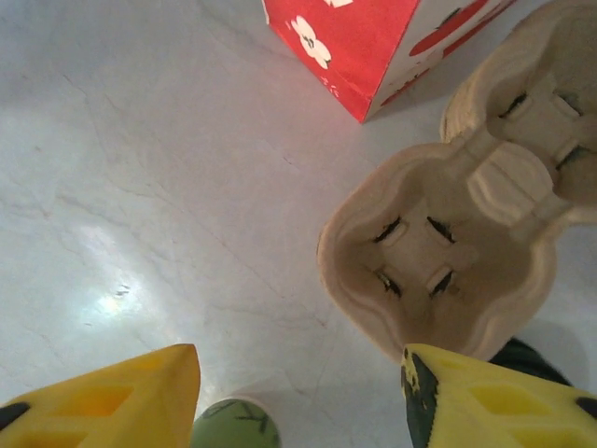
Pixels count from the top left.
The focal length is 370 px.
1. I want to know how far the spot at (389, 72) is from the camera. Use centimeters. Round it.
Roughly 18 cm from the viewpoint.
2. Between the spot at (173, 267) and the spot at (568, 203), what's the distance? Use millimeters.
About 258 mm apart.
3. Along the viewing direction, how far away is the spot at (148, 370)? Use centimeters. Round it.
Roughly 8 cm.
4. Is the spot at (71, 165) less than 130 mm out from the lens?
No
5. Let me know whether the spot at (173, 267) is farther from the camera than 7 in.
Yes
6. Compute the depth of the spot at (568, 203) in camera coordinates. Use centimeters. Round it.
About 19 cm from the camera.
